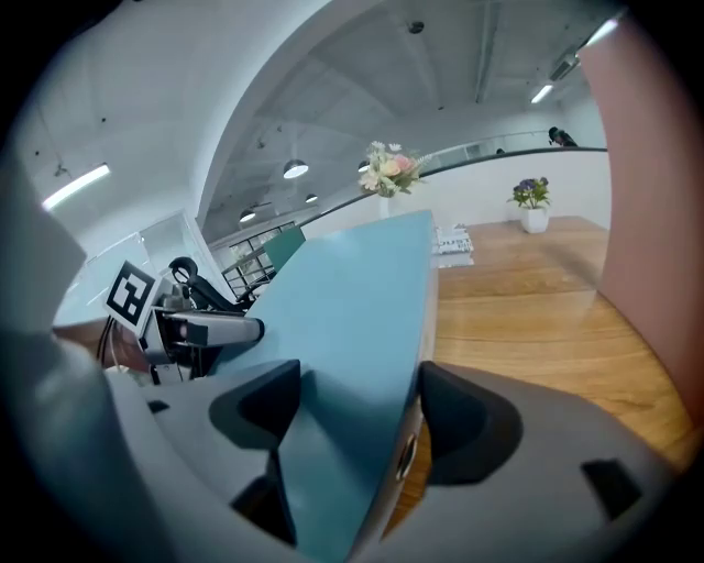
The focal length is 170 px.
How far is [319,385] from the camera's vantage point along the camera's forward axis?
0.294 ft

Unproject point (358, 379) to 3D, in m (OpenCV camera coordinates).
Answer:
(0.000, 0.057, 0.084)

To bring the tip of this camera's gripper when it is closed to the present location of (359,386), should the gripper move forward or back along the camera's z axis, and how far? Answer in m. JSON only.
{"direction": "back", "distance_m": 0.025}

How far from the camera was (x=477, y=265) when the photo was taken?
0.30 meters

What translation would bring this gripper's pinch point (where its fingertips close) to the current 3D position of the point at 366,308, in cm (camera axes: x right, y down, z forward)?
(1.3, -3.2, 0.6)

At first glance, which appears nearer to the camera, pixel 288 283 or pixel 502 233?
pixel 288 283

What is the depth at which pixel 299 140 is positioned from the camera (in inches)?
127.08

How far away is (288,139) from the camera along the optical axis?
9.818 ft

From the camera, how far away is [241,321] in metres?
0.14

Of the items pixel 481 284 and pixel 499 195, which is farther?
pixel 499 195

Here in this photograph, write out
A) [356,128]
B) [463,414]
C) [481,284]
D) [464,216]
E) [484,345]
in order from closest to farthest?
[463,414] < [484,345] < [481,284] < [464,216] < [356,128]

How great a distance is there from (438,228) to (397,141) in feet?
19.05

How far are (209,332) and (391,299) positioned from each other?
0.17 metres

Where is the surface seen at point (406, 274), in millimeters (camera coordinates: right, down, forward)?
(35, -3, 118)

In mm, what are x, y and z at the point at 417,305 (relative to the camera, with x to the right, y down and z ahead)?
(37, 17, 101)

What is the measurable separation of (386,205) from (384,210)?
0.02 m

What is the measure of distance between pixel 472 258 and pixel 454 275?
82 mm

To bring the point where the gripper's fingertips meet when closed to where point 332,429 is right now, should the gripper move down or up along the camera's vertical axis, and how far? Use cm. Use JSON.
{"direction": "down", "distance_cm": 2.6}

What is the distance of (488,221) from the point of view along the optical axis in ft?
1.65

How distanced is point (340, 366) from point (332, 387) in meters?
0.01

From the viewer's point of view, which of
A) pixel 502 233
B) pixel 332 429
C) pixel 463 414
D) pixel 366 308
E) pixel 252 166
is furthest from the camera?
pixel 252 166

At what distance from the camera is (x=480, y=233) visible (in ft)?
1.46

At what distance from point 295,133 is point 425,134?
3.77 metres

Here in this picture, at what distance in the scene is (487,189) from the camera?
1.489 feet

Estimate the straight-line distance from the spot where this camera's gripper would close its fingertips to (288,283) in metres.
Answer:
0.10

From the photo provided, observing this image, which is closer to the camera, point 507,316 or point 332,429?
point 332,429

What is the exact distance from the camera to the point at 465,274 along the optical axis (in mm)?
291
